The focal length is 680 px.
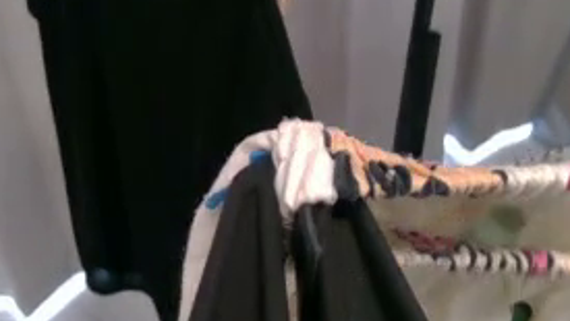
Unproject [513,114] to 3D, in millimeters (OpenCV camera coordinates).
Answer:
(600, -117, 1848)

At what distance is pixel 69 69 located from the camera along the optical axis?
2.433 feet

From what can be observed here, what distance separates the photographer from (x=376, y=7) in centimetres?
138.3

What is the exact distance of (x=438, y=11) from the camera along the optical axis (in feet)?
4.757

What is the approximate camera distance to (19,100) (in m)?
1.106

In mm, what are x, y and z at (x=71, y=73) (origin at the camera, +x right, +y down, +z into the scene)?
(-237, -96, 743)

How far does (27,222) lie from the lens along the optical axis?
1.235 m

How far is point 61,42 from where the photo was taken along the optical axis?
0.727 m

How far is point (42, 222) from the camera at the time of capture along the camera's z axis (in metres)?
1.254

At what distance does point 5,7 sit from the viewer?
1015mm

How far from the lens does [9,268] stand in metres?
1.259

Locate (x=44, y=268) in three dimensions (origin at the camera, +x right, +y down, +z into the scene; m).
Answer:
(-0.477, 0.216, 1.303)
